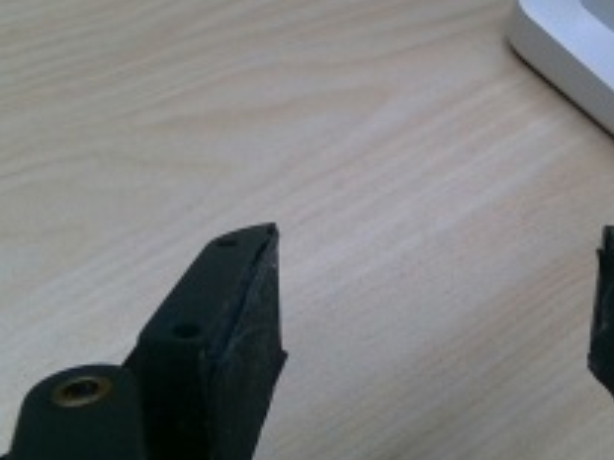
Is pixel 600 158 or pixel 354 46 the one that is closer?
pixel 600 158

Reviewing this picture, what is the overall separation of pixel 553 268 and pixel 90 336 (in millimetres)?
112

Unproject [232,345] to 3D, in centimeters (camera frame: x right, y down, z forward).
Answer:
(-0.9, 1.4, 7.8)

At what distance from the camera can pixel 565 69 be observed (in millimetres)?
192

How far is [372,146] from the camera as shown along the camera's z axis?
18.3cm

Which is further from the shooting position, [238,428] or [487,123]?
[487,123]

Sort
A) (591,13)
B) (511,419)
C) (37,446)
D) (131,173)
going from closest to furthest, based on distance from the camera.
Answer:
(37,446), (511,419), (131,173), (591,13)

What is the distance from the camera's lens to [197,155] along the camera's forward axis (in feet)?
0.593

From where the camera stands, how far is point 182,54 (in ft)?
0.673

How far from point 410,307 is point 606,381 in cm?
6.3

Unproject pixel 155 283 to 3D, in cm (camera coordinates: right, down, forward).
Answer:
(-3.5, 1.3, 15.7)

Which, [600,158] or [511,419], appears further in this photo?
[600,158]

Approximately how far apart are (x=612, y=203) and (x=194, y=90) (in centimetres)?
12.5

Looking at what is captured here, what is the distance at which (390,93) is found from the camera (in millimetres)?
196

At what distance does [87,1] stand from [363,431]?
0.549ft

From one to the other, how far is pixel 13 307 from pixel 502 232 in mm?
119

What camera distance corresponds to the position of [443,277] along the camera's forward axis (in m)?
0.157

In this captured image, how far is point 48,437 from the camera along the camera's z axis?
0.064 metres

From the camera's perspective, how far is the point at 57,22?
0.214 m

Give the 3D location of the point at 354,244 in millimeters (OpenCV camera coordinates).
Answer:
(12, 4, 163)

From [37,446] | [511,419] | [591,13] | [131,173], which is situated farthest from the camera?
[591,13]

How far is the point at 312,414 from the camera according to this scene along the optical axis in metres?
0.137
